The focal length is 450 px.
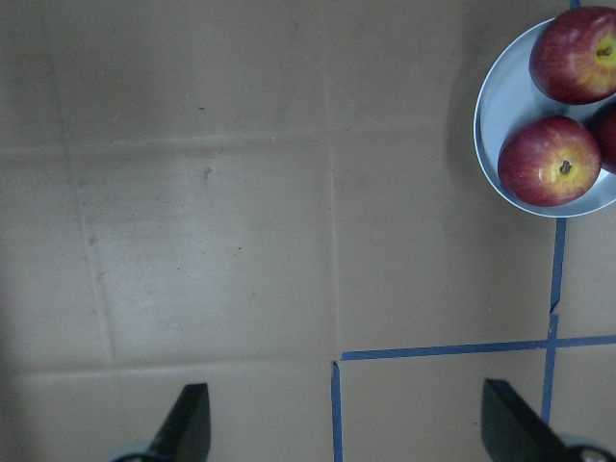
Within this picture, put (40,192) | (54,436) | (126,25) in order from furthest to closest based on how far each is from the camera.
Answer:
(54,436) → (40,192) → (126,25)

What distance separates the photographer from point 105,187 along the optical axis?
0.438 m

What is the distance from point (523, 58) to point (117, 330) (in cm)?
48.0

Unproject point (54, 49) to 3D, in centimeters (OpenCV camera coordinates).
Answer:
(-23.4, -16.8, 40.9)

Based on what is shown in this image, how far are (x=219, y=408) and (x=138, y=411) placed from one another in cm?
9.1

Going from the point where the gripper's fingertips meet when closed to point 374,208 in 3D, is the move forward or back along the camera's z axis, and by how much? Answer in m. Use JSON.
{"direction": "forward", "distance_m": 0.286}

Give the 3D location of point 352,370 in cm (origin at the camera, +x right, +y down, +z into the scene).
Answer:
(4.7, 15.0, 48.7)

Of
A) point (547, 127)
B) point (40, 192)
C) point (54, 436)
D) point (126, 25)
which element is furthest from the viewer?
point (54, 436)

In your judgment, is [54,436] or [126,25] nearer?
[126,25]

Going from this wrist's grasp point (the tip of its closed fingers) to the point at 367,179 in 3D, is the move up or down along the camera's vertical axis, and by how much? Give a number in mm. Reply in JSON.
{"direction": "up", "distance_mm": 110}

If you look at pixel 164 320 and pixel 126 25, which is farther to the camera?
pixel 164 320

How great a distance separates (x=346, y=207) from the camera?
1.462ft

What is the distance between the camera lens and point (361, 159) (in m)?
0.435

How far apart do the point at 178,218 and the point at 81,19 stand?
0.199 m

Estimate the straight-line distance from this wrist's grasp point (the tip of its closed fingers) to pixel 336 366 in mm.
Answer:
337

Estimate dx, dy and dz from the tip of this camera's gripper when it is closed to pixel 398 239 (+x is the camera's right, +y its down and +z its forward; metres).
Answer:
(0.079, -0.051, 0.293)

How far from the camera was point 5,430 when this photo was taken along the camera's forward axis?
49.6 cm

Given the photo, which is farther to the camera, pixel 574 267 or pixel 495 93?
pixel 574 267

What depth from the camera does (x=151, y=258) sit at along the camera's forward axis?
455mm

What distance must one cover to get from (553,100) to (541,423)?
1.255 ft

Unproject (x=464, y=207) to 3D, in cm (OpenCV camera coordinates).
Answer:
(15.5, -2.5, 44.7)

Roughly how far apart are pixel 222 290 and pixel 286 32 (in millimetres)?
259

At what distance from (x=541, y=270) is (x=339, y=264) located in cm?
21.0

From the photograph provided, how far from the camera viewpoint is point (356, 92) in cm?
42.0

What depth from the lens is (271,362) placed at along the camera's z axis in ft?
1.588

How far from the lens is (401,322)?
475 mm

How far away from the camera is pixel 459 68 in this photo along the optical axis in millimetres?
416
